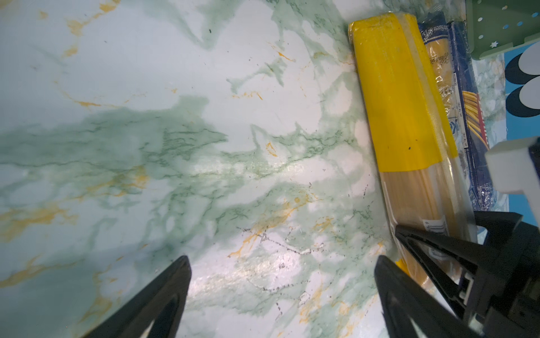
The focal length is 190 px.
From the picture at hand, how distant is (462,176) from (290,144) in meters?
0.177

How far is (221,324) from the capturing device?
12.6 cm

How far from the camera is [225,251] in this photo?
128 mm

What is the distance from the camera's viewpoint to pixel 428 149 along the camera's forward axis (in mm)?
178

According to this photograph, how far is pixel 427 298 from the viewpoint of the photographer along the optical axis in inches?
2.62

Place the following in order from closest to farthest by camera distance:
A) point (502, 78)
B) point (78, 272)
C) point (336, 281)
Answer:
point (78, 272) < point (336, 281) < point (502, 78)

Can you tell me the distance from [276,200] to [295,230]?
0.102 feet

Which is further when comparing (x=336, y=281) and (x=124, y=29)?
(x=336, y=281)

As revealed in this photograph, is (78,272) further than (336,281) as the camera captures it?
No

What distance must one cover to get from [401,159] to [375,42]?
108 mm

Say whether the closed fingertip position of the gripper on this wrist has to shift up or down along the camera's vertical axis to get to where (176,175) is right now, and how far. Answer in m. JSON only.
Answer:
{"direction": "up", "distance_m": 0.041}

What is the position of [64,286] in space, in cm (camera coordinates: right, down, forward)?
(-10.4, 5.8, 9.0)

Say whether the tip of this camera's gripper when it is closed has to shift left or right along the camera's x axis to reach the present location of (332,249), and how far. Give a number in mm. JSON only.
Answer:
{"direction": "right", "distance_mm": 48}

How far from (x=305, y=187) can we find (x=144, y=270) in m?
0.117

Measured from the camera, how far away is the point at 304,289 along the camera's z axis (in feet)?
0.524

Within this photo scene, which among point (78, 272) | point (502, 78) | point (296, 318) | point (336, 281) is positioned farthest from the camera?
point (502, 78)

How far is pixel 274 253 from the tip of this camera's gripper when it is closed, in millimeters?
56

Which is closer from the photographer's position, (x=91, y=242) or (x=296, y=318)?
(x=91, y=242)

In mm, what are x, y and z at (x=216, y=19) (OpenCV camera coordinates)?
(-44, -87, 128)

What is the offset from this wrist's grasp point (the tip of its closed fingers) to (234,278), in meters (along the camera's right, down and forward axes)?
(-0.032, 0.028, 0.037)

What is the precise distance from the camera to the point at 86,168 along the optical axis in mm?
95

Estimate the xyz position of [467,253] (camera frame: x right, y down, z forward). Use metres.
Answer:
(0.149, 0.074, 0.152)

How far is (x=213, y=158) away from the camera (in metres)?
0.125

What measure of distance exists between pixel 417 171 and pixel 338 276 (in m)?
0.119

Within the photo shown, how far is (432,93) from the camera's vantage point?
0.601 feet

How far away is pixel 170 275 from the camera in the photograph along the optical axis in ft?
0.262

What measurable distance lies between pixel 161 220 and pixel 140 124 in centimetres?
5.3
